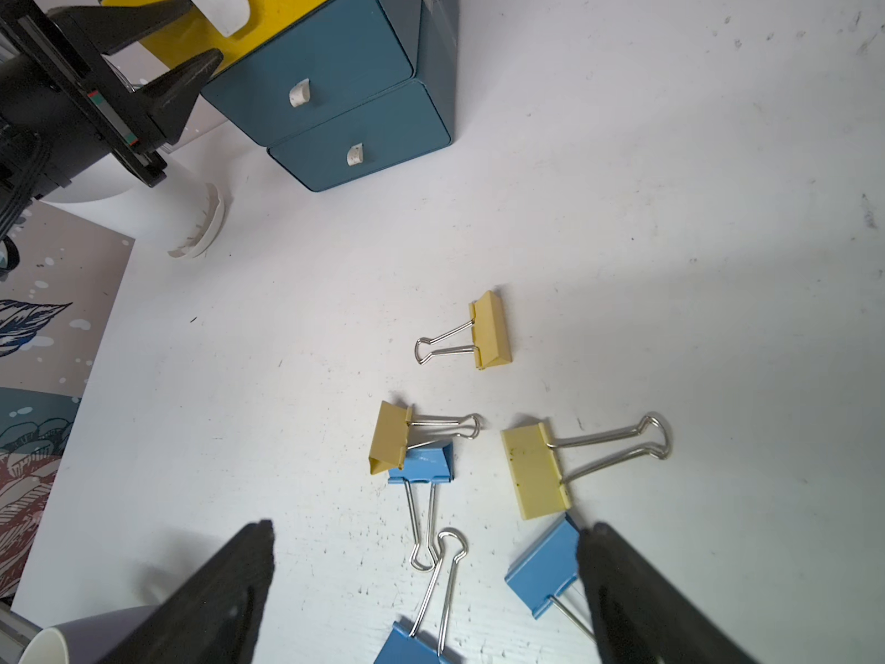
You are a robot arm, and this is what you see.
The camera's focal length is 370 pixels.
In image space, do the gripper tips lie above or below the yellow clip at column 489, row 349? Below
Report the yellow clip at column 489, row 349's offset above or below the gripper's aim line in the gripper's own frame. Down: 4.9 centimeters
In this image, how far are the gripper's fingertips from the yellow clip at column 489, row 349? 19.3 centimeters
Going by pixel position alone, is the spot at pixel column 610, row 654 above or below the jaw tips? Below
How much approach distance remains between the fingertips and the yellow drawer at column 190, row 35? 28.0 centimeters
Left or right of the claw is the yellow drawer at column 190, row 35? Left
